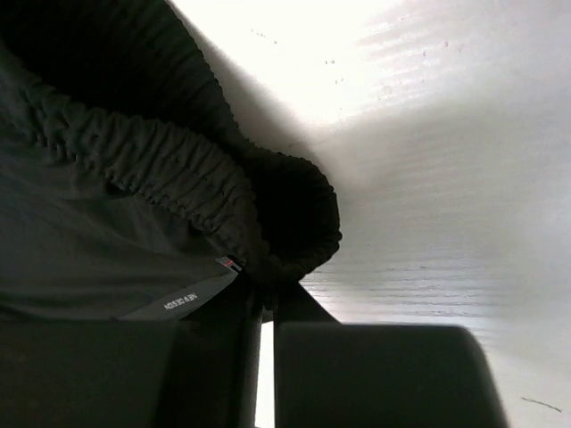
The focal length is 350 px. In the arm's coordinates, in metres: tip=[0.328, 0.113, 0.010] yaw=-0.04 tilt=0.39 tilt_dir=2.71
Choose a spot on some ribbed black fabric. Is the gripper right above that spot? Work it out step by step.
Ribbed black fabric: pixel (111, 98)
Where the gripper would land: (271, 256)
Offset right in the image ≈ -0.057 m
Offset up in the image ≈ 0.063 m
Image right, in the arm's axes = (cos(yaw), sin(yaw)) = (cos(-0.04), sin(-0.04)) = (0.999, -0.040)
Image up, in the arm's axes = (-sin(yaw), cos(yaw)) = (0.040, 0.999)
Move = offset right · image right + offset up · image up = -0.057 · (0.999, -0.040) + 0.063 · (0.040, 0.999) = (-0.054, 0.065) m
New position = tip + move = (0.328, 0.113) + (-0.054, 0.065) = (0.274, 0.178) m
Distance to move = √((-0.054)² + 0.065²) = 0.085 m
Lined up (within 0.02 m)? 0.085 ≥ 0.02, so no
